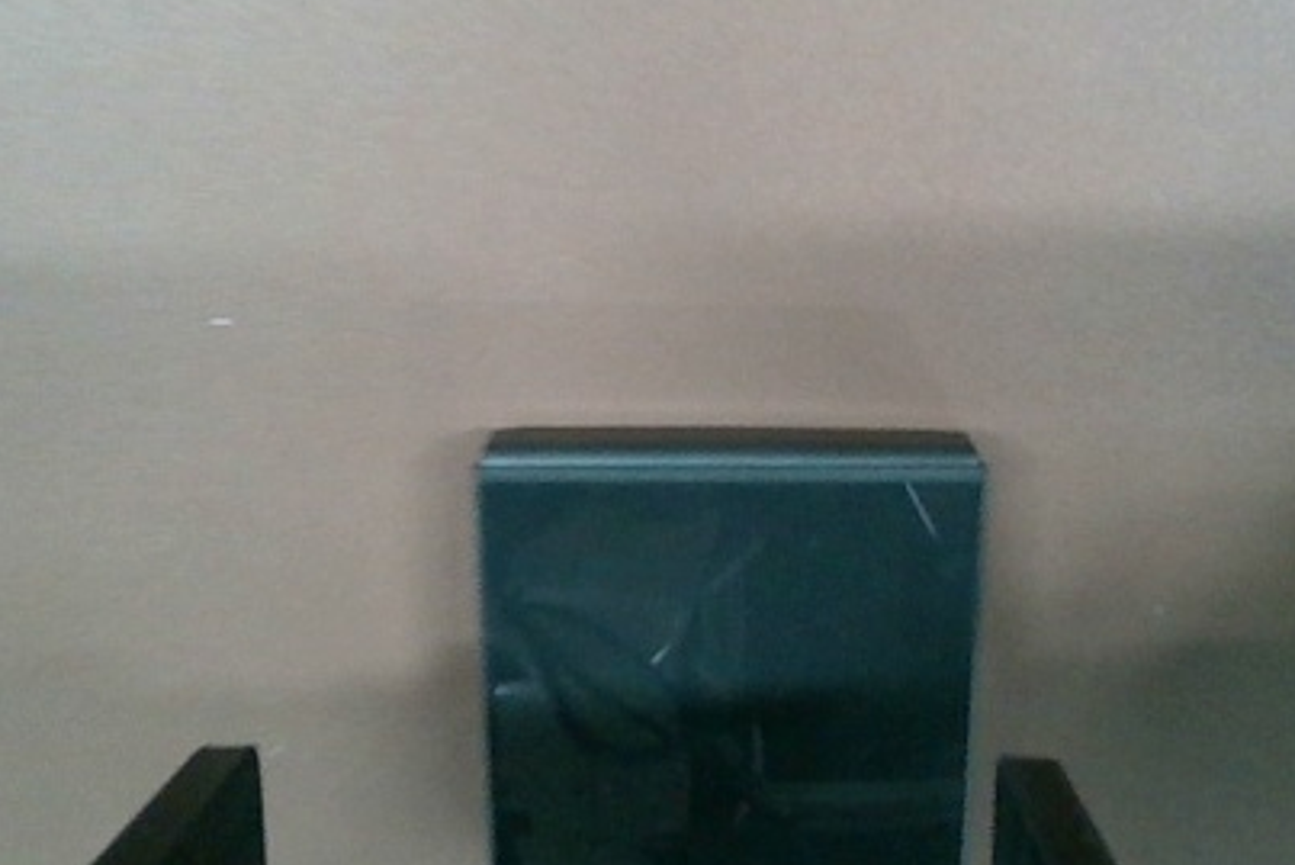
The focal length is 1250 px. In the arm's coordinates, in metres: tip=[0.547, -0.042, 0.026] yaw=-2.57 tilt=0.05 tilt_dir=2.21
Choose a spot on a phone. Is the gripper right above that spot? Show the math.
Phone: pixel (731, 699)
Spot straight below the gripper: (644, 734)
Gap right in the picture ≈ 0.013 m
Gap up in the picture ≈ 0.005 m
Picture right, in the arm's axes = (cos(yaw), sin(yaw)) = (cos(-2.57), sin(-2.57)) = (-0.841, -0.541)
Picture up, in the arm's axes = (-sin(yaw), cos(yaw)) = (0.541, -0.841)
Move = gap right · picture right + gap up · picture up = 0.013 · (-0.841, -0.541) + 0.005 · (0.541, -0.841) = (-0.008, -0.011) m
Target = tip + move = (0.547, -0.042) + (-0.008, -0.011) = (0.539, -0.053) m
Distance to move = √((-0.008)² + (-0.011)²) = 0.014 m
Lined up (within 0.02 m)? 0.014 < 0.02, so yes
